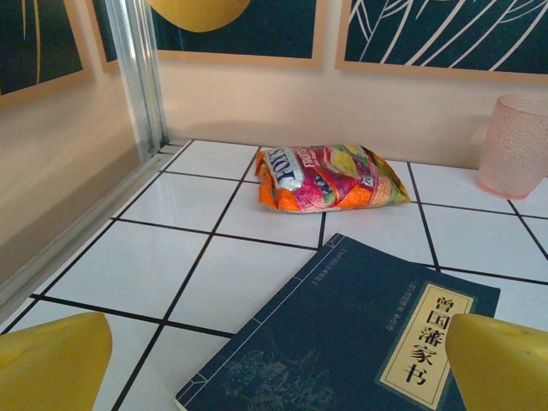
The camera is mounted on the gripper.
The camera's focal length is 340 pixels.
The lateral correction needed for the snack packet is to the right.
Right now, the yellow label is 6.4 inches from the gripper tips.
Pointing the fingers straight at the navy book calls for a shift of 1.3 inches right and 3.9 inches down.
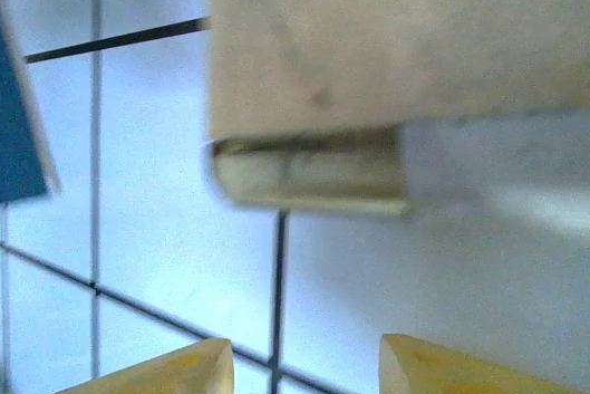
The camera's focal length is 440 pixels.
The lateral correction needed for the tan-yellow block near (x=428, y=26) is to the right.
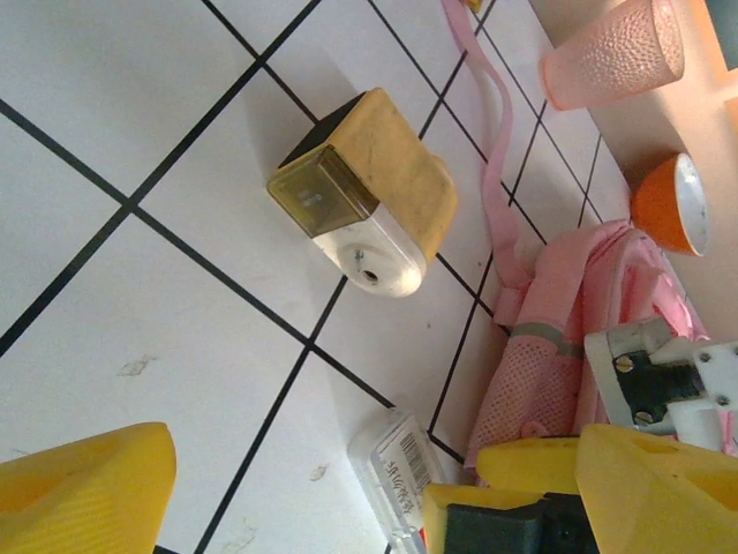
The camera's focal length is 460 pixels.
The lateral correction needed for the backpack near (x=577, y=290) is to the right.
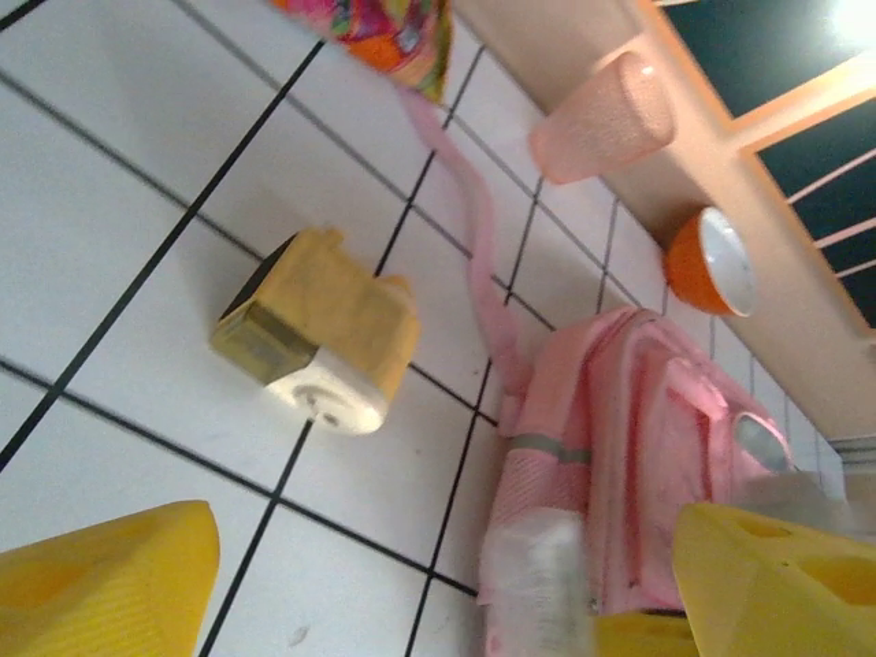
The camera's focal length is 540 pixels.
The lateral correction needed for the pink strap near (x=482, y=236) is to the right.
